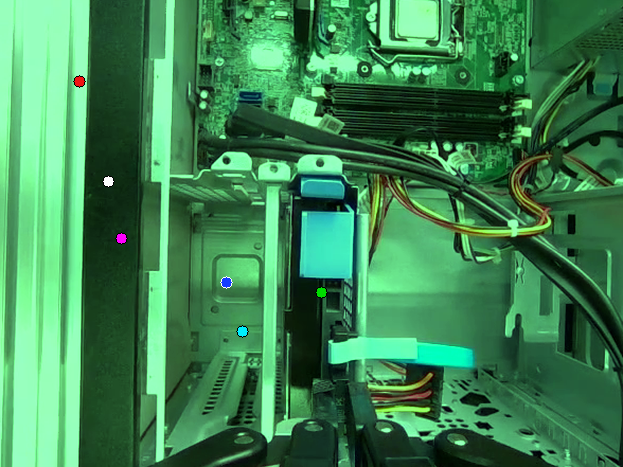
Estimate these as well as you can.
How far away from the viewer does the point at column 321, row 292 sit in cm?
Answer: ~17 cm
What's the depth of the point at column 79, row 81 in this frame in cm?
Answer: ~31 cm
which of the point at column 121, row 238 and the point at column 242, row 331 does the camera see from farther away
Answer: the point at column 242, row 331
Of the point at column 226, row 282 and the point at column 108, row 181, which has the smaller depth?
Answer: the point at column 108, row 181
